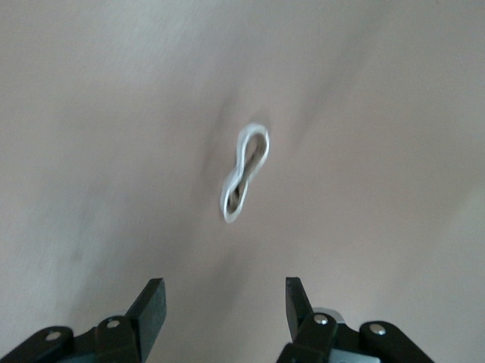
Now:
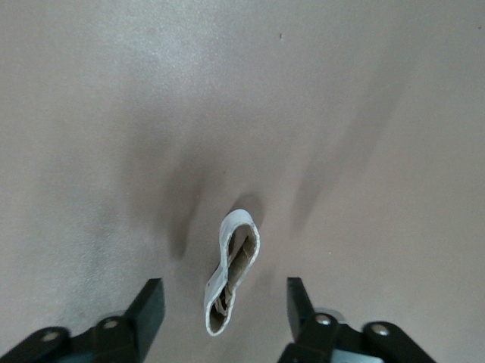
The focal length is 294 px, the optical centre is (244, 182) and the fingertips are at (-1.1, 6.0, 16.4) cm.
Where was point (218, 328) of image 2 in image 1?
[232, 212]
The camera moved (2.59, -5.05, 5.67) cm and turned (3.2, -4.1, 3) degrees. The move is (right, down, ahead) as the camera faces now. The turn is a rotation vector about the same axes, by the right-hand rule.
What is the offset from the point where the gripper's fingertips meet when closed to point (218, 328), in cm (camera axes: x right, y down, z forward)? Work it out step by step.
Same point in image 1: (232, 212)
Lens distortion: small
Corrected for the turn = (232, 212) rotated by (-3.2, 4.1, -3) degrees = (255, 229)
Parallax in y = 229 - 328 = -99 px
Pixels from centre = 229 - 182 = 47 px
Depth = (focal length * move down - pixels from centre * move ahead) / parallax = (294 * (-5.05) - 47 * 5.67) / (-99) = (-1484.7 - 266.49) / (-99) = -1751.19 / (-99) = 17.7 cm
Right of the camera = (x - centre x) * depth / focal length = (218 - 244) * 17.7 / 294 = -1.6 cm
Down from the camera = (y - centre y) * depth / focal length = (328 - 182) * 17.7 / 294 = 8.8 cm
From the fingertips = (right, down, depth) - fingertips = (-1.6, 8.8, 17.7) - (-1.1, 6.0, 16.4) = (-0.5, 2.8, 1.3) cm
Is that point where the fingertips would close? no
